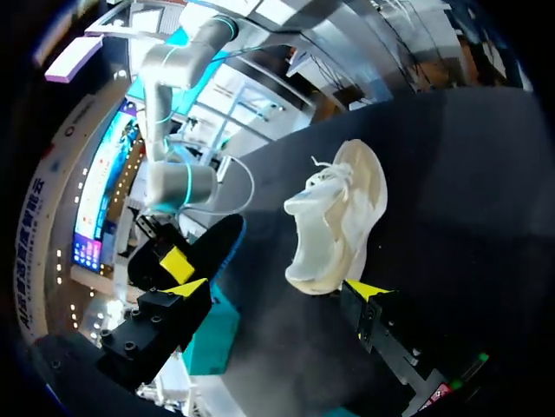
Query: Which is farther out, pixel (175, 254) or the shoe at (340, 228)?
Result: The more distant is the shoe at (340, 228).
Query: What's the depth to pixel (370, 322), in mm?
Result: Close to 65 millimeters.
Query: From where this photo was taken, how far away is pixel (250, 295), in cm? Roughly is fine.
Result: That's 51 centimeters.
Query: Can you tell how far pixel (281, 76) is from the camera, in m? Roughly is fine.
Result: It's roughly 1.66 meters from the lens.
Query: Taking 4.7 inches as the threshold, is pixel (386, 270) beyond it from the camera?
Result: Yes
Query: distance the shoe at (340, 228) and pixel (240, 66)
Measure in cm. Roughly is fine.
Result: Somewhere around 209 centimeters.
